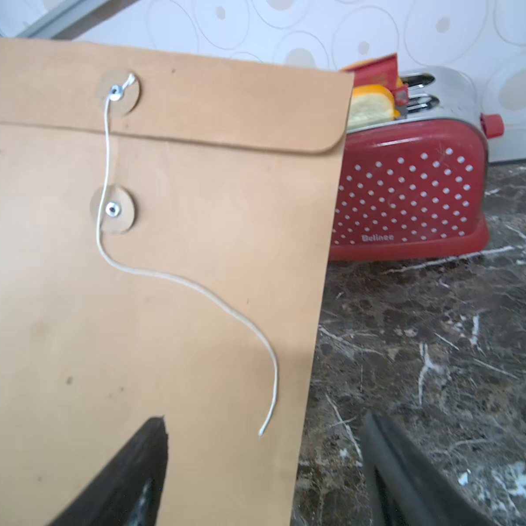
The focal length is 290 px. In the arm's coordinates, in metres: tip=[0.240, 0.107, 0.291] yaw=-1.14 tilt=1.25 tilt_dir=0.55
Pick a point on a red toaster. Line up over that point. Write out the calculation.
Red toaster: at (415, 161)
Going straight down, the gripper lands at: (365, 522)
Gap right in the image ≈ 0.136 m
Gap up in the image ≈ 0.281 m
Image right, in the arm's axes = (cos(yaw), sin(yaw)) = (cos(-1.14), sin(-1.14)) = (0.418, -0.909)
Image up, in the arm's axes = (-sin(yaw), cos(yaw)) = (0.909, 0.418)
Move = gap right × image right + gap up × image up = 0.136 × (0.418, -0.909) + 0.281 × (0.909, 0.418) = (0.312, -0.006) m
Goal = tip + move = (0.240, 0.107) + (0.312, -0.006) = (0.552, 0.101) m
Length of the move = √(0.312² + (-0.006)²) = 0.312 m
Lined up to begin with (within 0.02 m)? 0.312 ≥ 0.02, so no
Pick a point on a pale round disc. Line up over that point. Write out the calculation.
Pale round disc: at (114, 225)
Going straight down, the gripper lands at: (365, 522)
Gap right in the image ≈ -0.078 m
Gap up in the image ≈ 0.093 m
Image right, in the arm's axes = (cos(yaw), sin(yaw)) = (cos(-1.14), sin(-1.14)) = (0.418, -0.909)
Image up, in the arm's axes = (-sin(yaw), cos(yaw)) = (0.909, 0.418)
Move = gap right × image right + gap up × image up = -0.078 × (0.418, -0.909) + 0.093 × (0.909, 0.418) = (0.052, 0.110) m
Goal = tip + move = (0.240, 0.107) + (0.052, 0.110) = (0.292, 0.217) m
Length of the move = √(0.052² + 0.110²) = 0.122 m
Lined up to begin with (within 0.02 m)? 0.122 ≥ 0.02, so no
